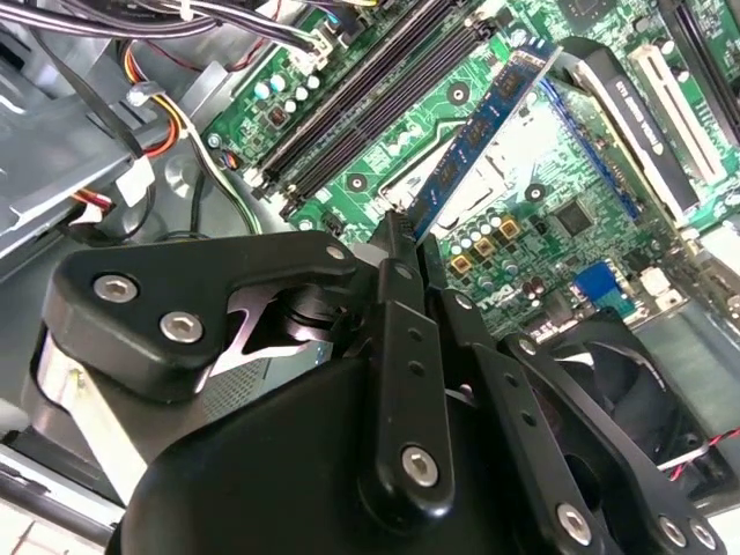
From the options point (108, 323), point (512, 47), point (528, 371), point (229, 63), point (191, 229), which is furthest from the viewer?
point (191, 229)

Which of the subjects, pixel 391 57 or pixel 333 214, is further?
pixel 333 214

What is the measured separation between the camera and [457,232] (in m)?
0.288

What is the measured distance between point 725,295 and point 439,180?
16.7 cm

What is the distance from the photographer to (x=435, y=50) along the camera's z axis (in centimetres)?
23.1

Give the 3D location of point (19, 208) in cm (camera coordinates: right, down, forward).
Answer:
(-11.2, -2.1, 14.5)

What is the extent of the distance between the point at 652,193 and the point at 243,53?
0.216m

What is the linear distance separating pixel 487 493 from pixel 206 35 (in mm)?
265

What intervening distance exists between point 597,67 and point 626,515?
0.158 m

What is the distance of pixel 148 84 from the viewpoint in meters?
0.225

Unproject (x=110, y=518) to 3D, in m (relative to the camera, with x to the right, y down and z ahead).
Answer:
(-0.116, 0.110, 0.203)

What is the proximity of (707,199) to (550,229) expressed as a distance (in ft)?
0.296

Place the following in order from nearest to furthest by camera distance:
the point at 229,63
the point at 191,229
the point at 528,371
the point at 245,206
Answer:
the point at 528,371 → the point at 229,63 → the point at 245,206 → the point at 191,229

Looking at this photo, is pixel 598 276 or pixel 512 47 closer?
pixel 512 47

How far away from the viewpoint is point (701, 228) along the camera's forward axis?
0.278 metres

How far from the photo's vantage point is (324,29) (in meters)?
0.221

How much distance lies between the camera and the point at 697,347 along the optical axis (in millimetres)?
234

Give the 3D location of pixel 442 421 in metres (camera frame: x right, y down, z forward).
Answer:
(0.012, 0.024, 0.076)

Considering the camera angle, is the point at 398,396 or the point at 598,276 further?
the point at 598,276

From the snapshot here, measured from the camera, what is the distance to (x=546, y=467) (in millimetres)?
75

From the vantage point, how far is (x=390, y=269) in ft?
0.410

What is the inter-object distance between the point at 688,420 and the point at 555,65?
0.168 m

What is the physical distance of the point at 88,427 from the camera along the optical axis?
75mm
